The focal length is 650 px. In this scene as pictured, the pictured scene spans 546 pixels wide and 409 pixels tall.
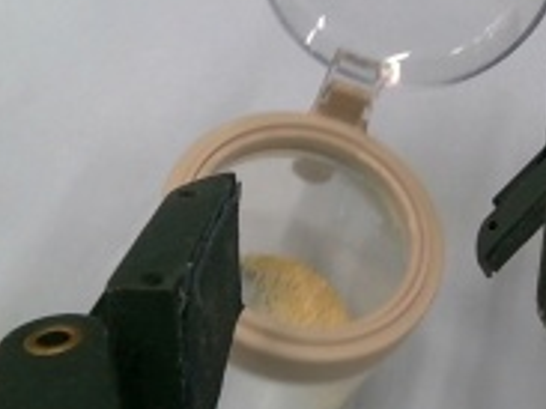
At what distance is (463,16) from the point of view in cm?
17.7

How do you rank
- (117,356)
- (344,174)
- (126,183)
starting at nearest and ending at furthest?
1. (117,356)
2. (344,174)
3. (126,183)

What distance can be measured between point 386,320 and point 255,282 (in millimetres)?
106

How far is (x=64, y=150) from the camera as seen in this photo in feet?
0.945

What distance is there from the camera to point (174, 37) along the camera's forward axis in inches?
13.26

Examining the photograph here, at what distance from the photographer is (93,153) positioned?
0.951 ft

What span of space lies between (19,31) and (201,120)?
9.8 cm

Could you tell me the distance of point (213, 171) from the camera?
0.188 metres

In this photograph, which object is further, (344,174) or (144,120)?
(144,120)

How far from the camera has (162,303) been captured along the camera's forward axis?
0.244 ft

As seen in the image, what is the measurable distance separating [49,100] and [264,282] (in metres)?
0.130

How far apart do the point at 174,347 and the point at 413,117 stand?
10.99 inches

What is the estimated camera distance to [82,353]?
7.0 cm

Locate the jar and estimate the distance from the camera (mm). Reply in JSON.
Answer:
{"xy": [293, 285], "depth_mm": 267}

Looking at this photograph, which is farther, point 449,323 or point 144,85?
point 144,85

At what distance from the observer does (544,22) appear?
15.71 inches

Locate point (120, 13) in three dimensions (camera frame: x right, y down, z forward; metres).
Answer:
(-0.077, -0.097, 0.340)

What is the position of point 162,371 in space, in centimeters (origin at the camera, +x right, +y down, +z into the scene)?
(-1.3, 1.9, 7.6)
